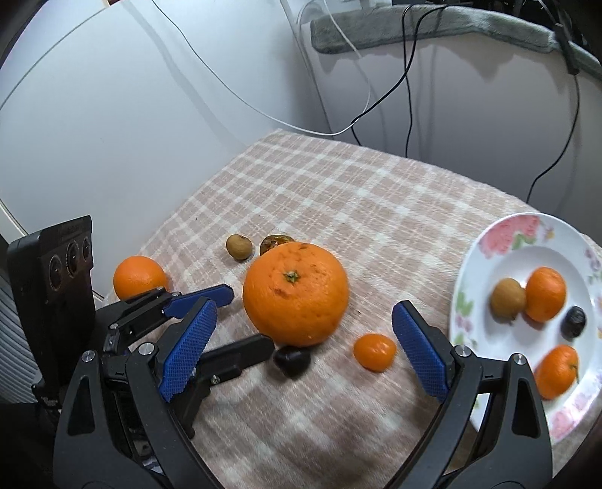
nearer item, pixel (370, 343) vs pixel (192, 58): pixel (370, 343)
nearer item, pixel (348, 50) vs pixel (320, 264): pixel (320, 264)
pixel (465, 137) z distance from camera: 29.5 centimeters
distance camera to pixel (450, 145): 33.1 centimeters
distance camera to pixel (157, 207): 33.8 centimeters
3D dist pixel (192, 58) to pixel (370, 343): 44.0 centimeters
